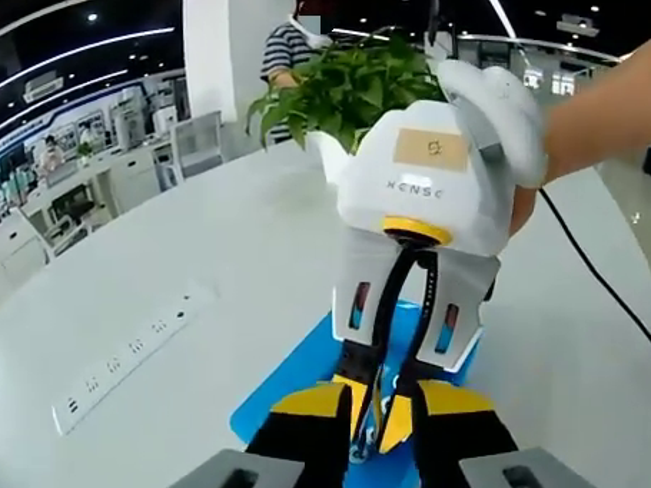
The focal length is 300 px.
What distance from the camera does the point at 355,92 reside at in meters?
0.465

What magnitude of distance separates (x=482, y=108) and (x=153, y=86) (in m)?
6.288

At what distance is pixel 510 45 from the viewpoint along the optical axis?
391.6 centimetres

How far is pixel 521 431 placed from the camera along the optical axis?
0.536 feet

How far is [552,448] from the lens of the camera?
140mm

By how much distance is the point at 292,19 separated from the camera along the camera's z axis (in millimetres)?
1229

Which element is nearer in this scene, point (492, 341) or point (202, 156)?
point (492, 341)

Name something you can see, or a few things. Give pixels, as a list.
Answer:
- tweezers (375, 437)

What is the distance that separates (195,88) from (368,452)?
376.9 cm

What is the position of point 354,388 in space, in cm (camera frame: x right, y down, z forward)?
(1.3, 8.0, 15.3)

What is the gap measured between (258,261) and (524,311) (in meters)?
0.356

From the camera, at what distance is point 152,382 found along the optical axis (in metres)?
0.257

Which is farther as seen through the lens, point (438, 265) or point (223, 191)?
point (223, 191)

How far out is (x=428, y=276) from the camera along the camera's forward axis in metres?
0.150

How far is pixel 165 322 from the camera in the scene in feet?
1.106

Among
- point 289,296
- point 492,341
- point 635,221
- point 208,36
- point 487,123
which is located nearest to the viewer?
point 487,123

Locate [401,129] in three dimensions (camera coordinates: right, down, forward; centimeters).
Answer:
(2.6, -4.1, 9.9)

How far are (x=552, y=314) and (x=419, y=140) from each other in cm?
29.1
